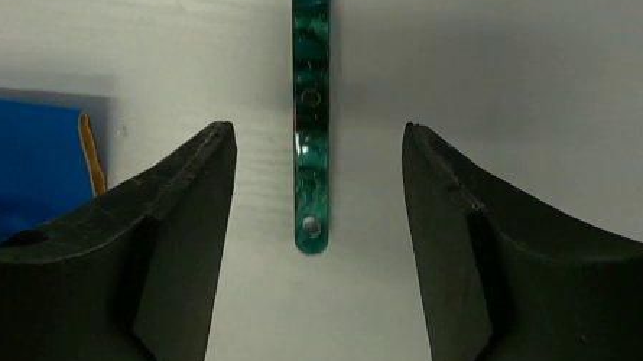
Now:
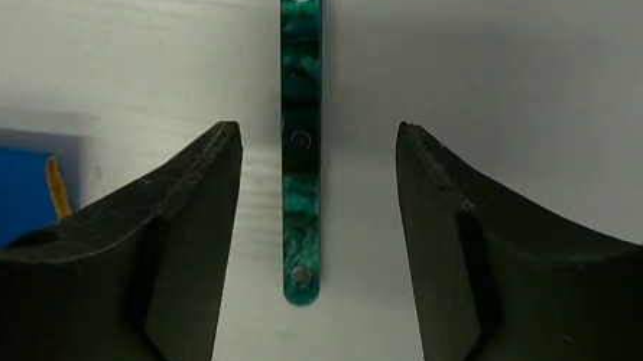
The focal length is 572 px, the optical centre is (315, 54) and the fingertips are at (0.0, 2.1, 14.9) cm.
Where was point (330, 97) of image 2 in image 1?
[337, 74]
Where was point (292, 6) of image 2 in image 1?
out of view
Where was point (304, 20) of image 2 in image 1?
out of view
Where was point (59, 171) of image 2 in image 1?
[90, 126]
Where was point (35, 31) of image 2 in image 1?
out of view
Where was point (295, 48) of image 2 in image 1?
[305, 12]
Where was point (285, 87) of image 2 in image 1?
[296, 52]
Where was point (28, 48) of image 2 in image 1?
[60, 16]
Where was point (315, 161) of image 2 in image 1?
[324, 118]
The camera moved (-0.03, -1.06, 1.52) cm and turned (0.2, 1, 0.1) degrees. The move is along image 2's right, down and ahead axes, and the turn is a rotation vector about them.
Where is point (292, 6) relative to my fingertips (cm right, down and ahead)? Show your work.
Match in image 1: out of view, so can't triangulate
Estimated depth ≈ 16.5 cm
Right of the camera = (x - centre x) × depth / focal length = (292 - 315) × 16.5 / 572 = -0.7 cm
Down from the camera = (y - centre y) × depth / focal length = (6 - 54) × 16.5 / 572 = -1.4 cm
From the fingertips = (right, down, depth) - fingertips = (-0.7, -1.4, 16.5) - (0.0, 2.1, 14.9) = (-0.7, -3.5, 1.6) cm
Between the fingers? no
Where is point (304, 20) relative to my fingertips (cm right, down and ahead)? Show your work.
Match in image 1: out of view, so can't triangulate
Estimated depth ≈ 16.6 cm
Right of the camera = (x - centre x) × depth / focal length = (304 - 315) × 16.6 / 572 = -0.3 cm
Down from the camera = (y - centre y) × depth / focal length = (20 - 54) × 16.6 / 572 = -1.0 cm
From the fingertips = (right, down, depth) - fingertips = (-0.3, -1.0, 16.6) - (0.0, 2.1, 14.9) = (-0.3, -3.1, 1.7) cm
Between the fingers? no
